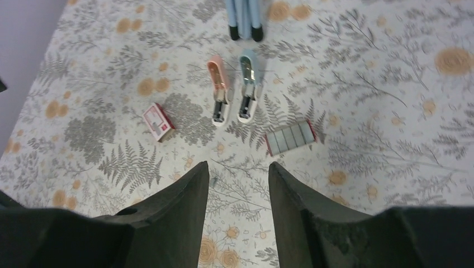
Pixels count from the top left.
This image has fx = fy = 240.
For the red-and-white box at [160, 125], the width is 0.041 m.
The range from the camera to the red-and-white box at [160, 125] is 0.432 m.
